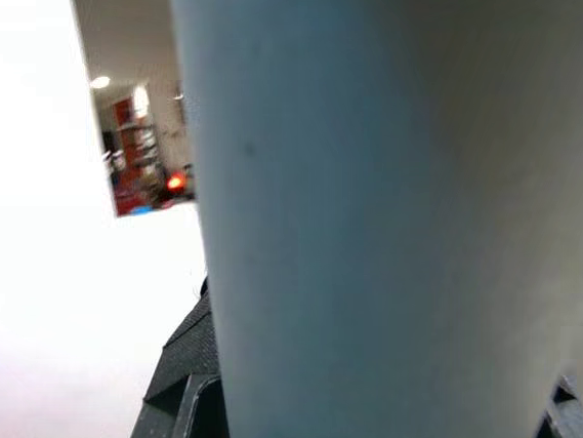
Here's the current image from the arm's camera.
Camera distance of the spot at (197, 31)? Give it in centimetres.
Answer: Somewhere near 4.3 centimetres.
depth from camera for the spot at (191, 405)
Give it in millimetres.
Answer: The camera is 62 millimetres from the spot at (191, 405).
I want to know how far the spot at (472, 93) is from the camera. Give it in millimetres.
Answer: That's 44 millimetres.
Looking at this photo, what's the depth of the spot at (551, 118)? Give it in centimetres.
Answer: That's 4.1 centimetres.
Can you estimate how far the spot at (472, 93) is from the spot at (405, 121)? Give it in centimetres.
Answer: My estimate is 0.8 centimetres.
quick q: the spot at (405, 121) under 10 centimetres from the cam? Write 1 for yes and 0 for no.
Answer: 1
